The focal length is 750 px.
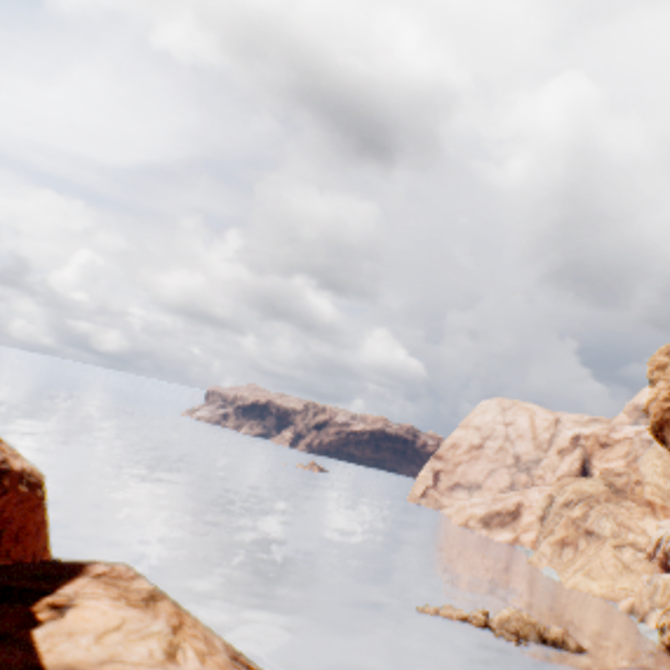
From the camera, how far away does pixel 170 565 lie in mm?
75076

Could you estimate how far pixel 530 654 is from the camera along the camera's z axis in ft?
237

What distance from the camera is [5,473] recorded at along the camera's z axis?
22.5 m

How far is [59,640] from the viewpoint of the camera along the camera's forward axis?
1145 cm

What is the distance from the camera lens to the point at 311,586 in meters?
79.1

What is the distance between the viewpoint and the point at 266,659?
56.2 metres

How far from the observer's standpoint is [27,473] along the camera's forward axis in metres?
23.5

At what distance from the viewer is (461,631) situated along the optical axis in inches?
2957

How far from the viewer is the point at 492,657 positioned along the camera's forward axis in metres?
69.0
